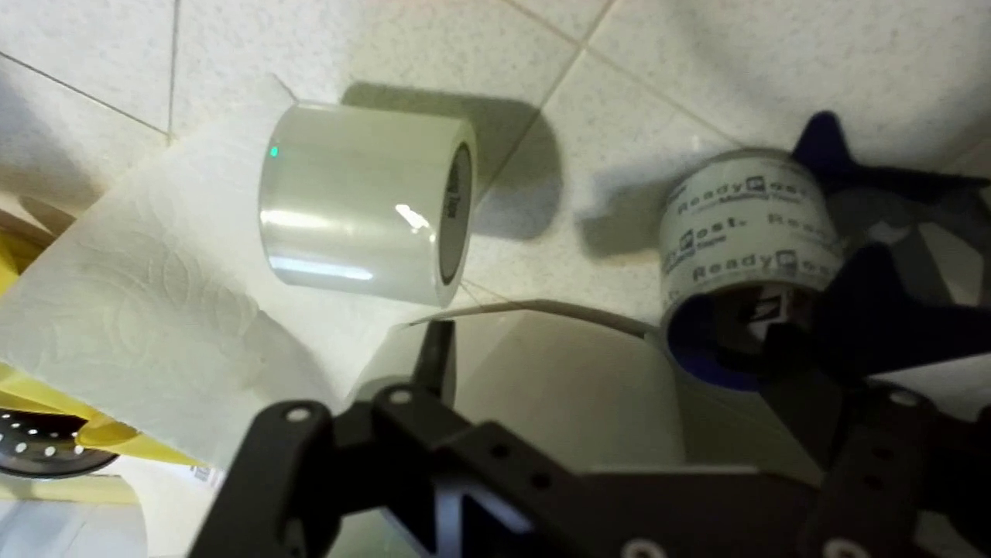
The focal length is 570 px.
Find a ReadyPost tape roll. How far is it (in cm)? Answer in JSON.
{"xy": [369, 177], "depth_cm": 15.1}
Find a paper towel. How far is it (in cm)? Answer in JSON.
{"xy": [152, 320], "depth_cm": 24.9}
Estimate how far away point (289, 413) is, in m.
0.11
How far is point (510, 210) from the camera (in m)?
0.21
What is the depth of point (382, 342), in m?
0.27
